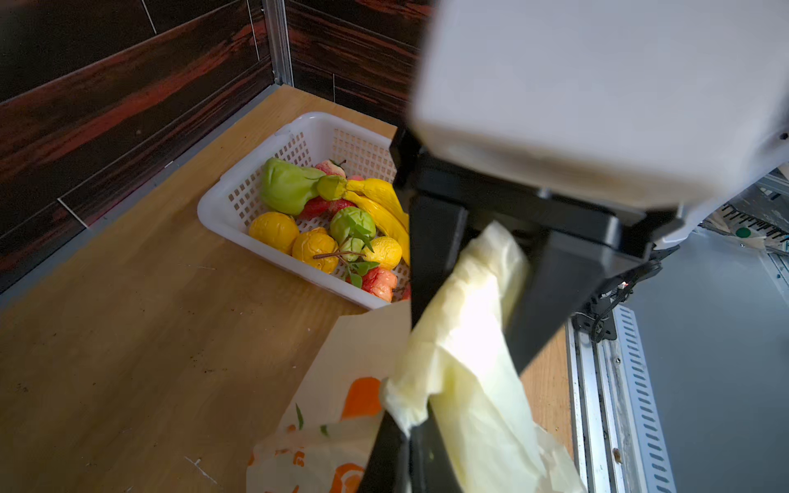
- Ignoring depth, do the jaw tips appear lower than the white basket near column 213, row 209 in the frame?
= Yes.
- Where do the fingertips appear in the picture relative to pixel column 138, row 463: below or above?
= Above.
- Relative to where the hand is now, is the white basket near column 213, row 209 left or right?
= left
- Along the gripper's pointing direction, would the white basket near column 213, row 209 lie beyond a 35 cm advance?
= No.
